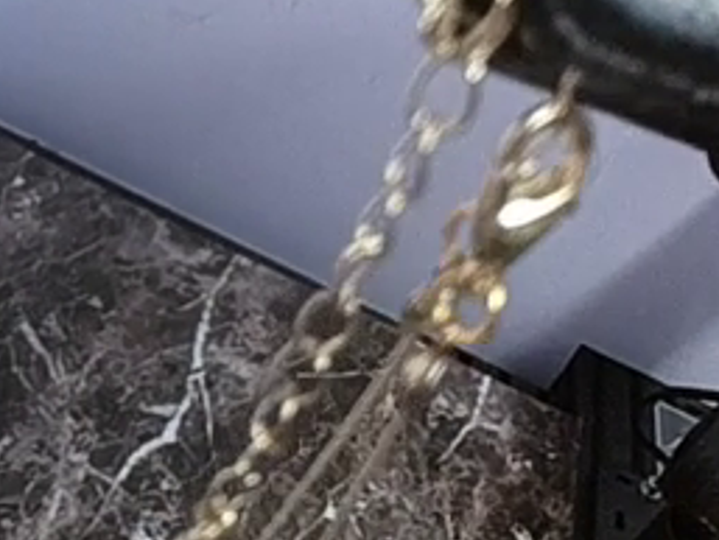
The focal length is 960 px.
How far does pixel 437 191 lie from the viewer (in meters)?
0.614

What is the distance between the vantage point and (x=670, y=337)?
638mm

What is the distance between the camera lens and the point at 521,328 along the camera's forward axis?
65.8cm

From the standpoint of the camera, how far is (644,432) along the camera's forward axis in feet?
1.949

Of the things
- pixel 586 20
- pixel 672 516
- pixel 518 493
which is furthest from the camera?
pixel 518 493

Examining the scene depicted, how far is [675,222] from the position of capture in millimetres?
598

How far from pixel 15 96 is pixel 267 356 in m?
0.290

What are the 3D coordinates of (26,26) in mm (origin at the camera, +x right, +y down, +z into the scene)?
(-226, -167, 616)

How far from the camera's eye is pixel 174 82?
0.615 metres

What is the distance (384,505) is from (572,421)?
0.168m

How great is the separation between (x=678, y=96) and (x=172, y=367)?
44.4 centimetres

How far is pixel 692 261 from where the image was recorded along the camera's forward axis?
23.97 inches

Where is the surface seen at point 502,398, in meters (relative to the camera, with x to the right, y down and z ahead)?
(0.086, 0.077, 0.571)

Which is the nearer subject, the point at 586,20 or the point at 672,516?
the point at 586,20

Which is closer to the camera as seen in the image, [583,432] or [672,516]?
[672,516]

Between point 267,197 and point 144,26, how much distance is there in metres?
0.140

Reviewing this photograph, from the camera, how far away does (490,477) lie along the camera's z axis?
0.512 meters

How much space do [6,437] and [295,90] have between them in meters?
0.299

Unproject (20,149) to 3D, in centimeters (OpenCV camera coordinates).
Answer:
(-20.9, -7.4, 56.6)

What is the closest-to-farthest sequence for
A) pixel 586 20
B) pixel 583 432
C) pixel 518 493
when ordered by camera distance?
pixel 586 20 < pixel 518 493 < pixel 583 432

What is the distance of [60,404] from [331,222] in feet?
0.863

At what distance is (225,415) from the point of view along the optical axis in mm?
467
